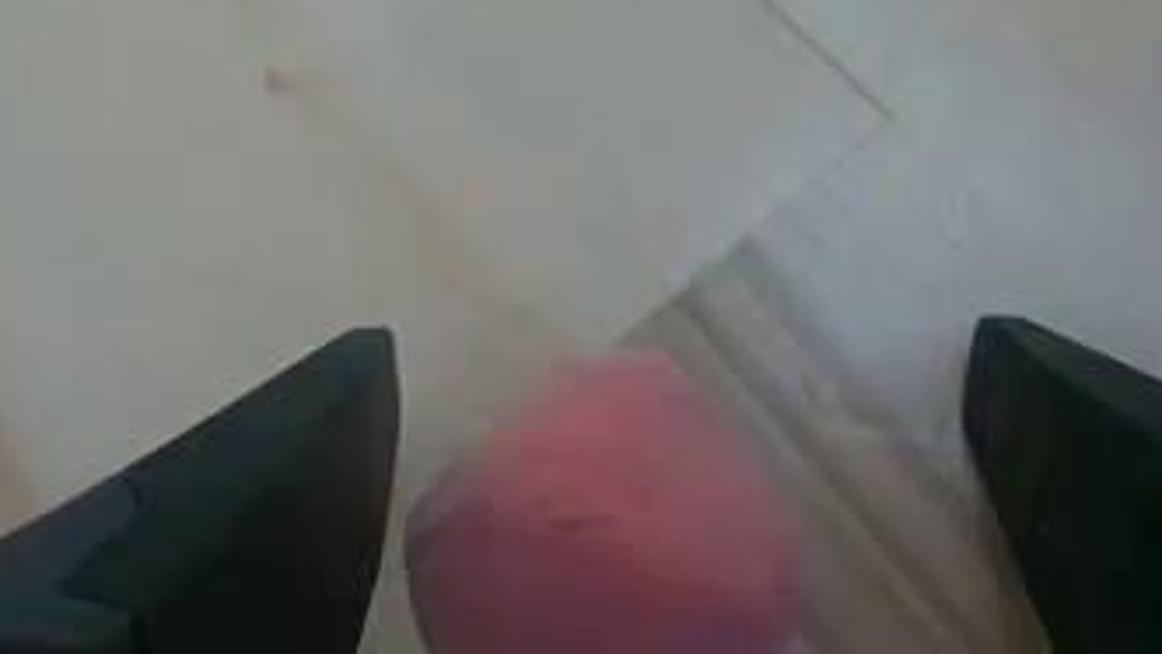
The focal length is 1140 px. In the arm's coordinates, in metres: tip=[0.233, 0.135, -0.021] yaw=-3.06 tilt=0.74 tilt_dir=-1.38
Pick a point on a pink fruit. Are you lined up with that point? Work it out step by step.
Pink fruit: pixel (603, 550)
Spot straight below the gripper: (693, 373)
Gap right in the image ≈ -0.007 m
Gap up in the image ≈ -0.017 m
Image right, in the arm's axes = (cos(yaw), sin(yaw)) = (cos(-3.06), sin(-3.06)) = (-0.997, -0.082)
Image up, in the arm's axes = (-sin(yaw), cos(yaw)) = (0.082, -0.997)
Move = gap right * image right + gap up * image up = -0.007 * (-0.997, -0.082) + (-0.017) * (0.082, -0.997) = (0.006, 0.018) m
Target = tip + move = (0.233, 0.135) + (0.006, 0.018) = (0.239, 0.153) m
Length of the move = sqrt(0.006^2 + 0.018^2) = 0.019 m
Lined up (within 0.02 m)? 0.019 < 0.02, so yes
